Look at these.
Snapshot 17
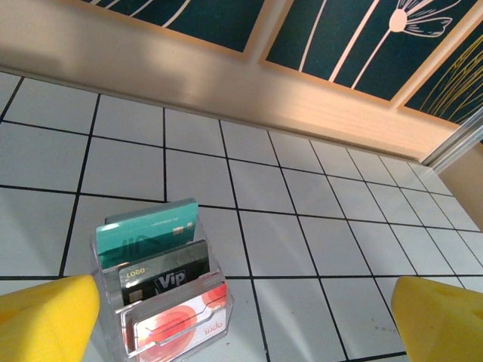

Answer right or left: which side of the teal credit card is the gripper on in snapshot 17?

Right.

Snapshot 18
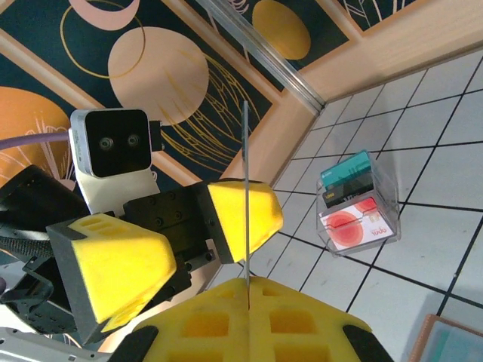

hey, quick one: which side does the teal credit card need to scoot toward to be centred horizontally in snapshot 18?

Left.

